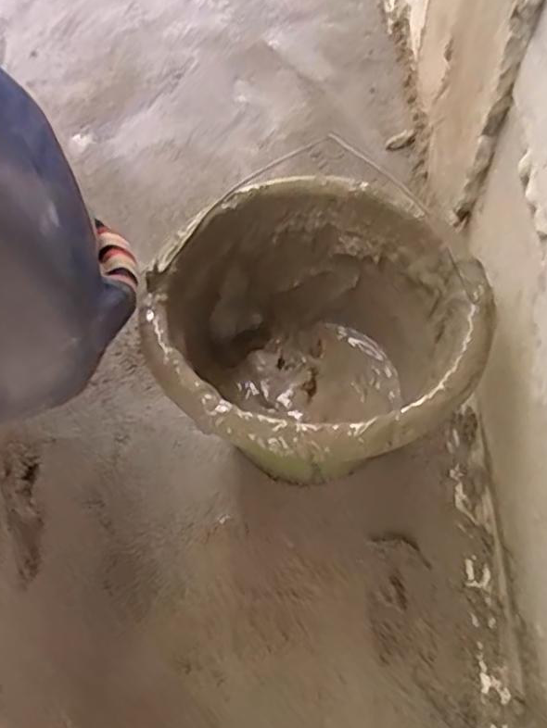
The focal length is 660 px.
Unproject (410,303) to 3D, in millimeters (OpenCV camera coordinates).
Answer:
(116, -50, 562)

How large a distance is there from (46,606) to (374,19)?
2.836 feet

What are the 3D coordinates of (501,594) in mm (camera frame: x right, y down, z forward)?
(183, 185, 512)

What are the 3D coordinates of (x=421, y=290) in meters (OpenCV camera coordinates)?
(0.121, -0.059, 0.544)

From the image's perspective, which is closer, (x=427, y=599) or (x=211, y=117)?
(x=427, y=599)

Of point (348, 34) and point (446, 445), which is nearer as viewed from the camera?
point (446, 445)

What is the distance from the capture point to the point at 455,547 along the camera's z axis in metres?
0.53

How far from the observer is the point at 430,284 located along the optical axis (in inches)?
20.69

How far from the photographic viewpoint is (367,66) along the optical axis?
2.970ft

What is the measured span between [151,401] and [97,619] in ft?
0.67

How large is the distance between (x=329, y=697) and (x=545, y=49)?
0.48 m

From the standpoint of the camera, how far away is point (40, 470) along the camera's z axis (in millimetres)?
580

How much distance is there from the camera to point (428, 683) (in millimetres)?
476

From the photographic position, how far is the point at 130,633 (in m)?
0.50

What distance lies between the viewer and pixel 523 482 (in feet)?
1.62

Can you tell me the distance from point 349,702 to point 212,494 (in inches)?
7.96

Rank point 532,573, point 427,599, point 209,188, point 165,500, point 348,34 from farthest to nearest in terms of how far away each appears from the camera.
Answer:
point 348,34 > point 209,188 > point 165,500 > point 427,599 > point 532,573

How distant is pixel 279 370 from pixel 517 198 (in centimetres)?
23.0

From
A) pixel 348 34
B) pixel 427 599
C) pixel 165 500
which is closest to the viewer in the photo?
pixel 427 599

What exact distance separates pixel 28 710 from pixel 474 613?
0.35 meters

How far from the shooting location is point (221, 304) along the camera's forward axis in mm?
570

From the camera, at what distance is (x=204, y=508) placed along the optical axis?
0.56 metres

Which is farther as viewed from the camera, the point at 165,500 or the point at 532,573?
the point at 165,500
